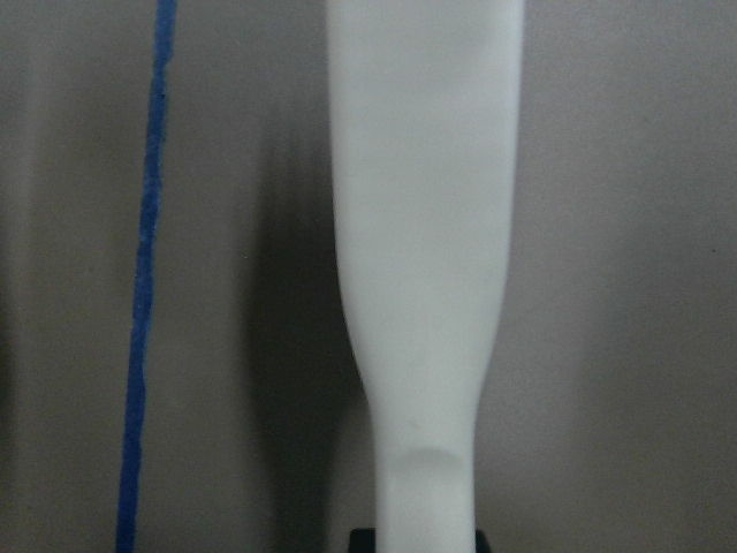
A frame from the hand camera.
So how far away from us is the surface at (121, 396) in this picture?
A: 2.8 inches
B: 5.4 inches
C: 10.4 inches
C: 10.4 inches
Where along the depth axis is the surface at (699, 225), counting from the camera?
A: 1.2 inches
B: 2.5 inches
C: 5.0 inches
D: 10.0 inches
D: 10.0 inches
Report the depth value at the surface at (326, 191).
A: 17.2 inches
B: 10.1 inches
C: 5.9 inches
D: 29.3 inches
B: 10.1 inches
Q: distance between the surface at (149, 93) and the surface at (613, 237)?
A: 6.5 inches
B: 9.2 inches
B: 9.2 inches
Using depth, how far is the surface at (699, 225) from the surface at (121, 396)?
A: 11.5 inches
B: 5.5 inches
A: 11.5 inches
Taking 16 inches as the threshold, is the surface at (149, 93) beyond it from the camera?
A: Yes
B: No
B: No
